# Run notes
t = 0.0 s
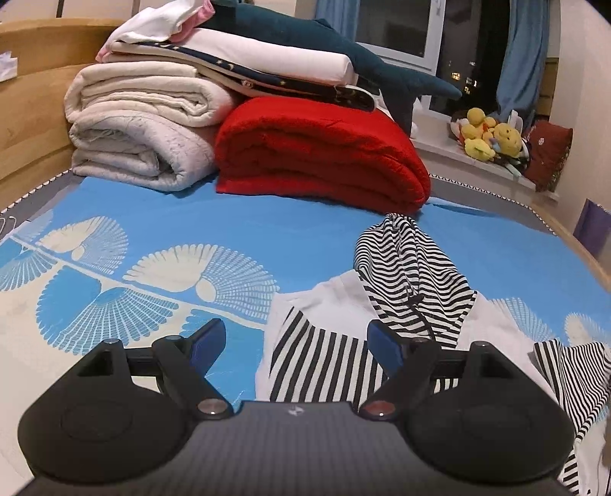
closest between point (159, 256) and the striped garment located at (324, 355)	the striped garment located at (324, 355)
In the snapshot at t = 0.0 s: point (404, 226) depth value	0.59m
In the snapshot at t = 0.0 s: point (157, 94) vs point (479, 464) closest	point (479, 464)
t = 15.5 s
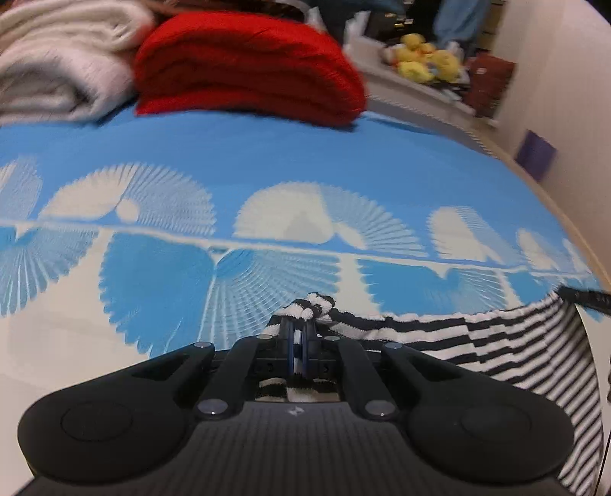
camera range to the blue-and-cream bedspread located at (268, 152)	0.49m
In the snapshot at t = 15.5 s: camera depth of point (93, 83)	0.40m
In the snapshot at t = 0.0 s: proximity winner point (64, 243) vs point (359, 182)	point (64, 243)
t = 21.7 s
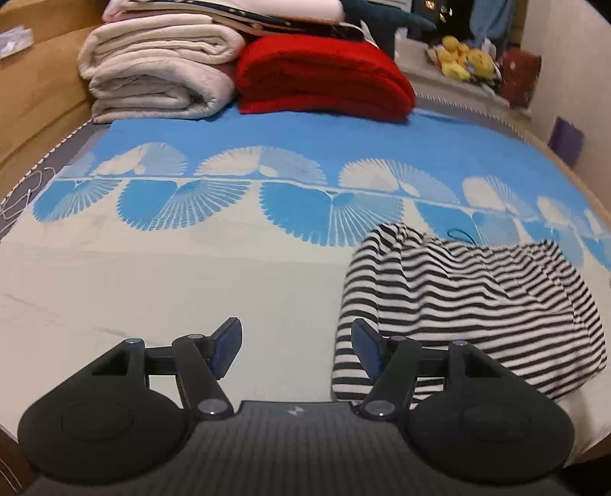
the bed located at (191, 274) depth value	0.38m
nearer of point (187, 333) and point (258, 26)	point (187, 333)
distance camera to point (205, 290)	0.36m
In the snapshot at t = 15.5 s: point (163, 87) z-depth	0.51m
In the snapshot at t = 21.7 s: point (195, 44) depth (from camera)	0.66m
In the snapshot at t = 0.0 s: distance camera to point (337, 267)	0.52m
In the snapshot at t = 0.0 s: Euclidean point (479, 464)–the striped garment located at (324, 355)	0.32m
